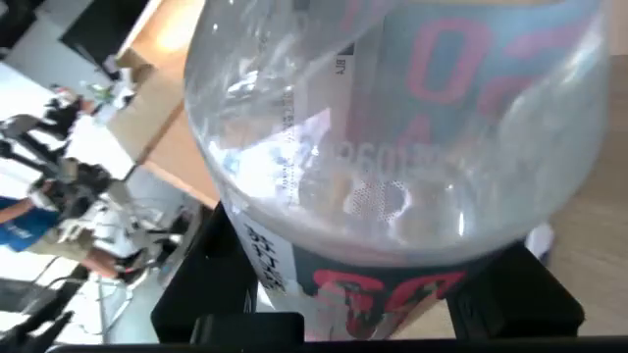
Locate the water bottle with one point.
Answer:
[393,147]

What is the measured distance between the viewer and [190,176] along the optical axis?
2.745ft
